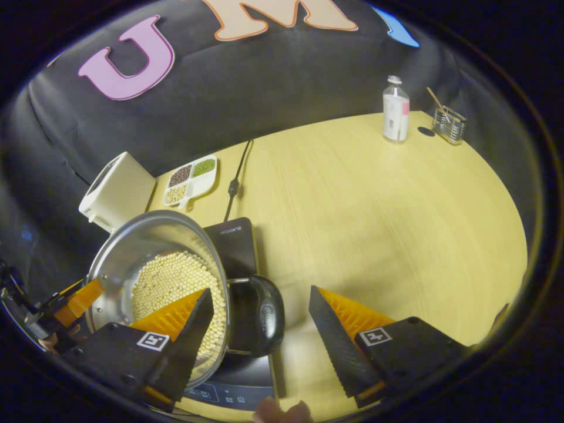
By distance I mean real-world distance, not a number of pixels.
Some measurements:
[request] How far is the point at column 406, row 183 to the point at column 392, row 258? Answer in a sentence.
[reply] That's roughly 17.4 centimeters.
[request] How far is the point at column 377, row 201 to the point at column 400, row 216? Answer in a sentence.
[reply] That's roughly 5.2 centimeters.
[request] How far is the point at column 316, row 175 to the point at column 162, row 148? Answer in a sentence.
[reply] That's roughly 44.5 centimeters.
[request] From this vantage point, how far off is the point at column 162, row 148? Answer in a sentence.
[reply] I'd estimate 44.7 centimeters.
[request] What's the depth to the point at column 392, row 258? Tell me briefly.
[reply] 23.9 centimeters.
